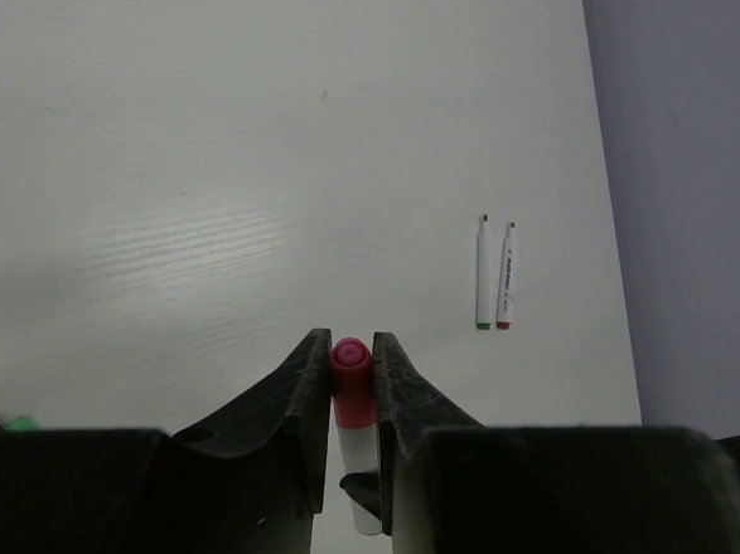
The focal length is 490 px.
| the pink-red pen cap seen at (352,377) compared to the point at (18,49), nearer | pink-red pen cap seen at (352,377) |
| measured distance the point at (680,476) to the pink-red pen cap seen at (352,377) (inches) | 4.0 |
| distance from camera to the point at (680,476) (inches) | 1.2 |
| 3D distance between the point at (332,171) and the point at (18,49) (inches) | 7.7 |
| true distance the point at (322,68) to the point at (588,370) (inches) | 18.4 |
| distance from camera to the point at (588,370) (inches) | 23.6 |
